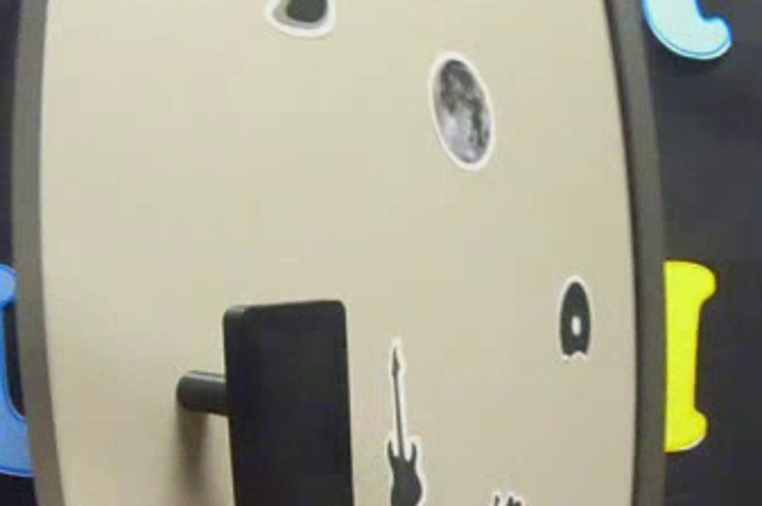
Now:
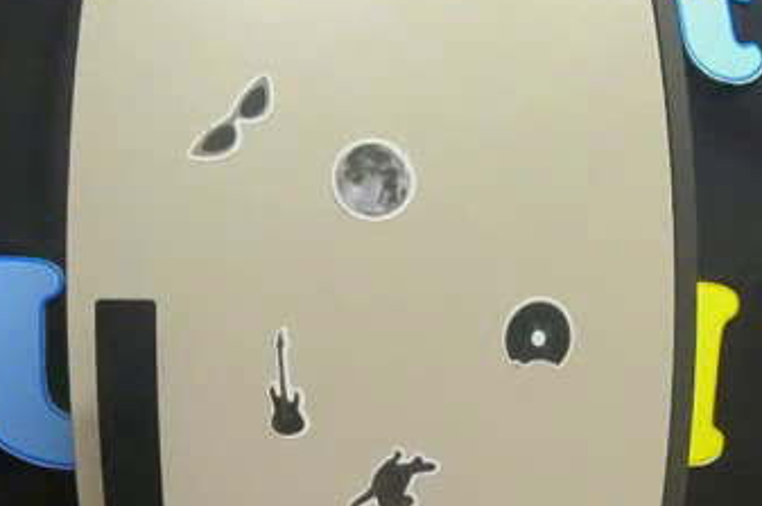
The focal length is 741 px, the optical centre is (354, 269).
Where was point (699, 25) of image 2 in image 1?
[662, 1]
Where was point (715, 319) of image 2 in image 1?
[690, 299]
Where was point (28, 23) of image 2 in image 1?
out of view
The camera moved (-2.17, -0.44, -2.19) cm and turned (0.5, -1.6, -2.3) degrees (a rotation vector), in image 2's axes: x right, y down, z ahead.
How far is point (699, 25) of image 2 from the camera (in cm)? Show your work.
Same point in image 1: (662, 1)
Lens distortion: too large to triangulate
Depth by eye: about 98.1 cm
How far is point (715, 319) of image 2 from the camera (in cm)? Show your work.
Same point in image 1: (690, 299)
Lens distortion: too large to triangulate
Depth by eye: about 99.1 cm
